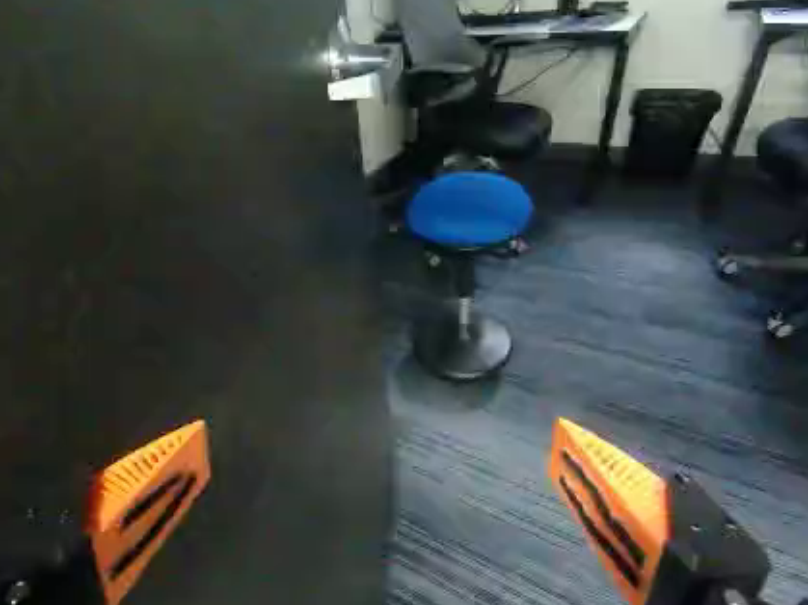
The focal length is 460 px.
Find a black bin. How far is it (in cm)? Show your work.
Position in the image: (673, 131)
Edges: (666, 180), (678, 89)
Size in the image = sqrt((678 - 666)^2 + (180 - 89)^2) = 92 px
Actual size ≈ 41.5 cm
Distance from the camera = focal length * actual size / size in the image = 460 * 41.5 / 92 = 207.5 cm
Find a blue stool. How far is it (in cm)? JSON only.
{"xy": [467, 207], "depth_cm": 116.6}
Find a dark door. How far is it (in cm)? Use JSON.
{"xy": [99, 157], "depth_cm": 17.7}
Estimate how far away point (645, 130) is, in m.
2.207
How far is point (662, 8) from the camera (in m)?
2.090
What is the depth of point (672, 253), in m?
1.834
